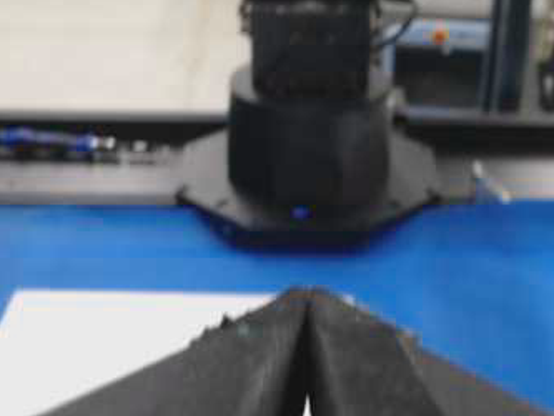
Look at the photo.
> Would you say the spot at pixel [122, 0] is behind the spot at pixel [60, 268], depth-wise, from the camera's view?
yes
> With the spot at pixel [476, 34] as zero, what's the depth of the spot at pixel [49, 62]? (Unit: m)
0.472 metres
> The spot at pixel [391, 282] — depth? (Unit: m)
0.728 metres
